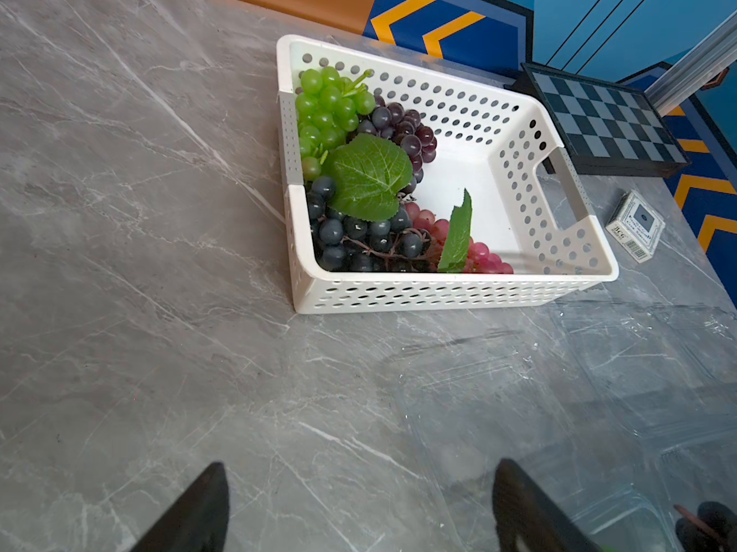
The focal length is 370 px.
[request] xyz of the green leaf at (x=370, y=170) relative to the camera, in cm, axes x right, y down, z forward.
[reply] 0.5, -7.4, 29.6
